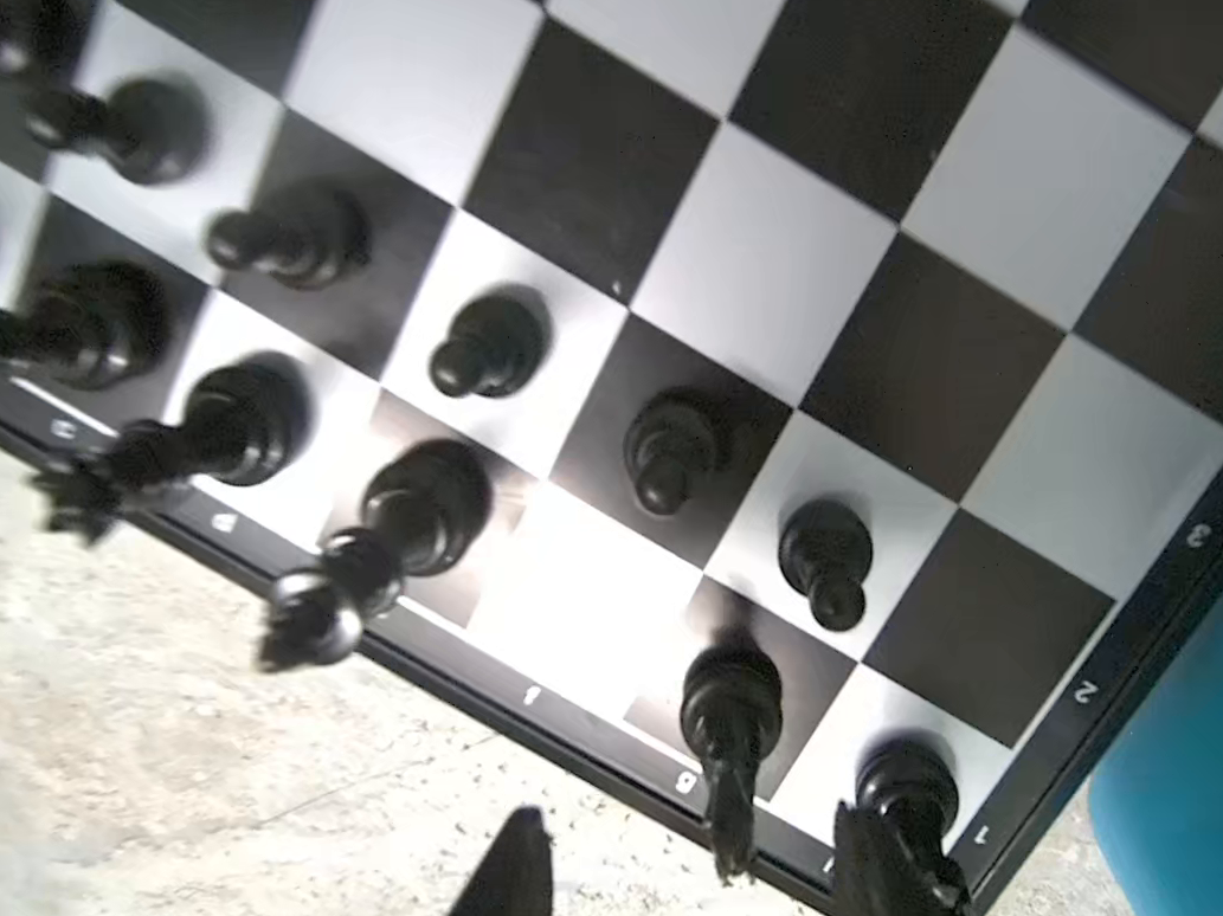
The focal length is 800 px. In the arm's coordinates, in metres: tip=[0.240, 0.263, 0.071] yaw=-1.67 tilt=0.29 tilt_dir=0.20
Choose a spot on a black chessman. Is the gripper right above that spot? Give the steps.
Black chessman: at (242, 427)
Spot straight below the gripper: (702, 642)
Offset right in the picture ~ -0.072 m
Offset up in the picture ~ 0.039 m
Picture right, in the arm's axes = (cos(yaw), sin(yaw)) = (cos(-1.67), sin(-1.67)) = (-0.099, -0.995)
Picture up, in the arm's axes = (-sin(yaw), cos(yaw)) = (0.995, -0.099)
Move = offset right * picture right + offset up * picture up = -0.072 * (-0.099, -0.995) + 0.039 * (0.995, -0.099) = (0.046, 0.068) m
New position = tip + move = (0.240, 0.263) + (0.046, 0.068) = (0.286, 0.331) m
Distance to move = sqrt(0.046**2 + 0.068**2) = 0.082 m
Lined up (within 0.02 m)? 0.082 >= 0.02, so no
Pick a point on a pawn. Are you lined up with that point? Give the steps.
Pawn: at (139, 131)
Spot straight below the gripper: (702, 642)
Offset right in the picture ~ -0.085 m
Offset up in the picture ~ 0.081 m
Picture right, in the arm's axes = (cos(yaw), sin(yaw)) = (cos(-1.67), sin(-1.67)) = (-0.099, -0.995)
Picture up, in the arm's axes = (-sin(yaw), cos(yaw)) = (0.995, -0.099)
Move = offset right * picture right + offset up * picture up = -0.085 * (-0.099, -0.995) + 0.081 * (0.995, -0.099) = (0.089, 0.077) m
New position = tip + move = (0.240, 0.263) + (0.089, 0.077) = (0.329, 0.340) m
Distance to move = sqrt(0.089**2 + 0.077**2) = 0.118 m
Lined up (within 0.02 m)? 0.118 >= 0.02, so no
